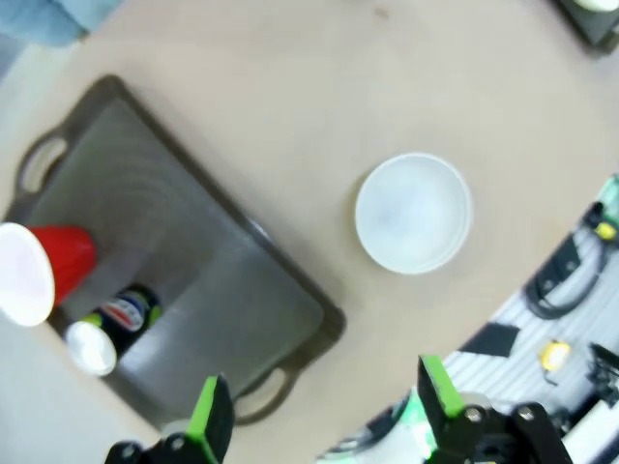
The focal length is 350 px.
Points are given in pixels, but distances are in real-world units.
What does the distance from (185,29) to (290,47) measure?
0.395 ft

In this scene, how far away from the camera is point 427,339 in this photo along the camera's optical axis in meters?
0.39

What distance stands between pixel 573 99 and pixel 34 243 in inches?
24.72

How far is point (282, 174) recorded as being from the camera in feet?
1.16

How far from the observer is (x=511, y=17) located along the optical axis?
326 millimetres

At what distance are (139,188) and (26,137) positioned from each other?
193mm

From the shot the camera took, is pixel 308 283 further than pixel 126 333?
Yes

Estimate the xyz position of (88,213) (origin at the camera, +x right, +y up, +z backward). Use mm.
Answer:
(-253, 28, -347)

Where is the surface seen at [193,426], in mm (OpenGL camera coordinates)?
(-36, -59, -95)

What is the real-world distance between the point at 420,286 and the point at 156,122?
337 millimetres

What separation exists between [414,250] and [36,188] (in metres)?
0.45

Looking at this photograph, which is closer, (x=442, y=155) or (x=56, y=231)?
(x=56, y=231)

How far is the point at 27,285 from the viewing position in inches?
9.82

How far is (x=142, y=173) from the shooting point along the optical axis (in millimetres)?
344

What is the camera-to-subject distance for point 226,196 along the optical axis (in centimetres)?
34.7

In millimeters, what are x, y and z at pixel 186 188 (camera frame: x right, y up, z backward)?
(-128, 51, -348)

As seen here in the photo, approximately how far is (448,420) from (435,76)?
35.2cm

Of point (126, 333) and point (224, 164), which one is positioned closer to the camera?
point (126, 333)

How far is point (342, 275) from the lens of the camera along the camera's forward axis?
0.37 m

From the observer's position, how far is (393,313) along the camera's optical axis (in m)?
0.38

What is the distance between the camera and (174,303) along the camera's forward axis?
368 millimetres
